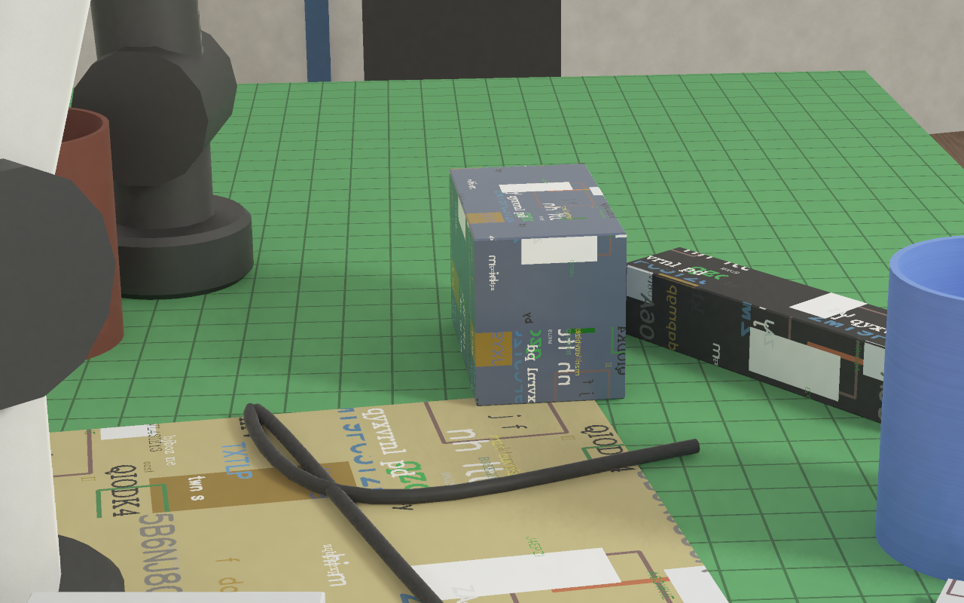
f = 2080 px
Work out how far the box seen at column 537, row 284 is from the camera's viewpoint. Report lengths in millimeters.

958 millimeters

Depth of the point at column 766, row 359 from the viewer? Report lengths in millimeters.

998 millimeters

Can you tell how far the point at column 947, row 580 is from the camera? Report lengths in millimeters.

783 millimeters

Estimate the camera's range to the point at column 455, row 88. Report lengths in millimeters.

1597 millimeters

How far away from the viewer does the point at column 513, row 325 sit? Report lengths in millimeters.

964 millimeters

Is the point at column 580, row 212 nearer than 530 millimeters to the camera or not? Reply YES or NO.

NO

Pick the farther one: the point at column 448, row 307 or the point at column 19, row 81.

The point at column 448, row 307

